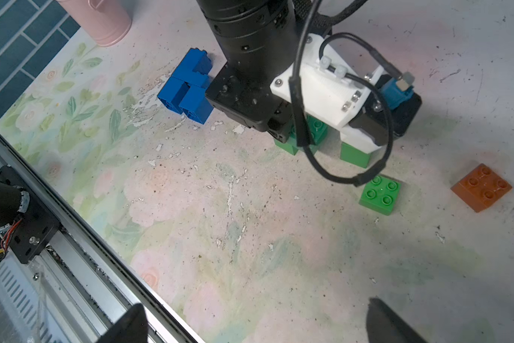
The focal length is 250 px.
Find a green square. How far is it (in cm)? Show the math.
Location: (380, 193)
Edges: (374, 209), (386, 178)
Span in the image = √((386 - 374)² + (209 - 178)²) = 33 px
True span ≈ 3.4 cm
Distance = focal length · true span / span in the image = 250 · 3.4 / 33 = 25.8 cm
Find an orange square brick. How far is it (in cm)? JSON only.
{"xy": [483, 187], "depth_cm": 24.3}
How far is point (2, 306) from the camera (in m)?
0.367
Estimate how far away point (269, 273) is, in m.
0.285
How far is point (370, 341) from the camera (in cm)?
9.1
